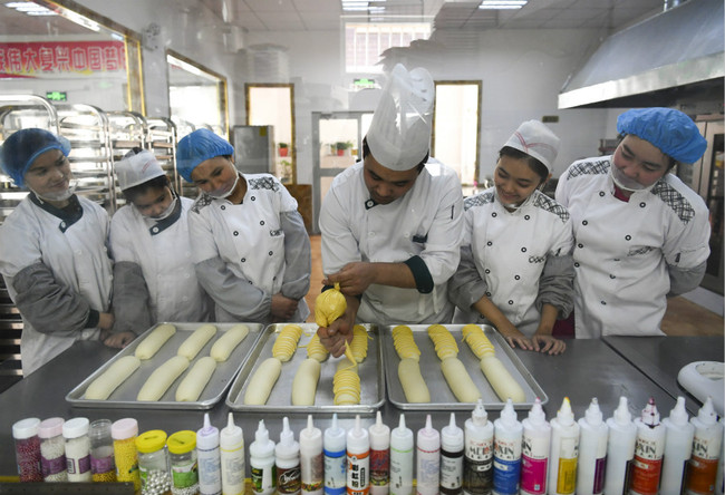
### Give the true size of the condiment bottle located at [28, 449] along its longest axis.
0.12m.

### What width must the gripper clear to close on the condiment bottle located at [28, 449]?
0.05m.

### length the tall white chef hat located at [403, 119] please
0.27m.

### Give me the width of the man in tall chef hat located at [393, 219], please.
0.42m.

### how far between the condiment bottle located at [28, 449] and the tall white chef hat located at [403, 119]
1.13m.

